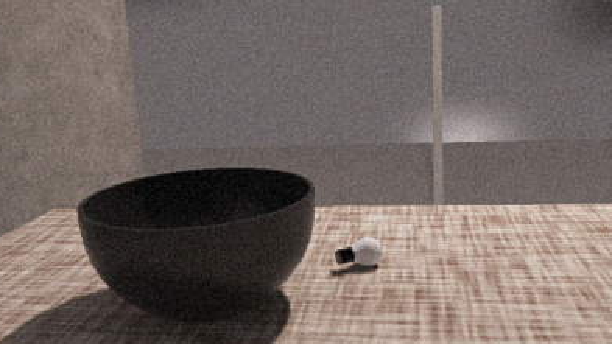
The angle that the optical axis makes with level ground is 13 deg.
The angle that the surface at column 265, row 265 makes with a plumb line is 16 deg.
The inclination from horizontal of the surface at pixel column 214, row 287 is 67 deg.
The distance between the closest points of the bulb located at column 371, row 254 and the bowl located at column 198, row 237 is 4 centimetres.
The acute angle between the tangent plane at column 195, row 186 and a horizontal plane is 87 deg.
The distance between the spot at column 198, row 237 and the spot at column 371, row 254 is 17 centimetres.
